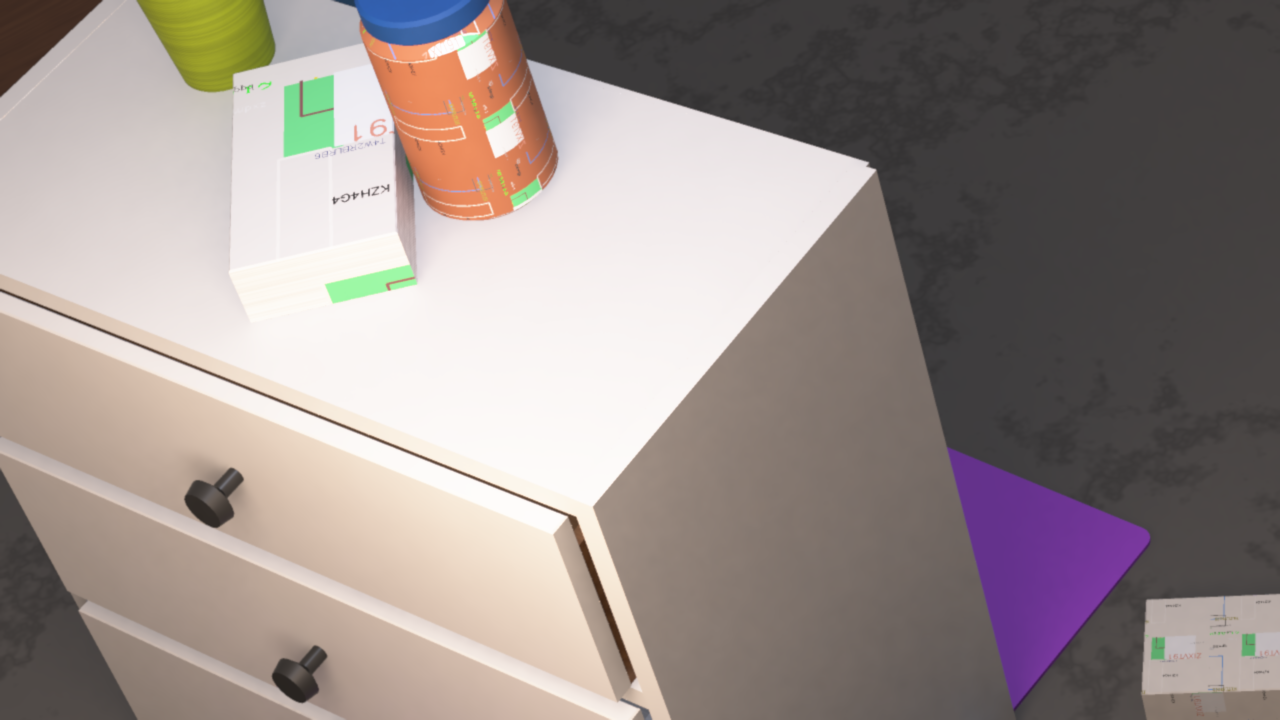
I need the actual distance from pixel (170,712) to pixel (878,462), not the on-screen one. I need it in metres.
0.54m

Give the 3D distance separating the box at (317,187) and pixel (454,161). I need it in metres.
0.08m

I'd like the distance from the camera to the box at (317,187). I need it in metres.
1.70m

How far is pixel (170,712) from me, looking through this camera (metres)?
2.05m

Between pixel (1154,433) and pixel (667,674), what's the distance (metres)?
0.57m

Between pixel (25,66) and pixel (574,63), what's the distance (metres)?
1.65m

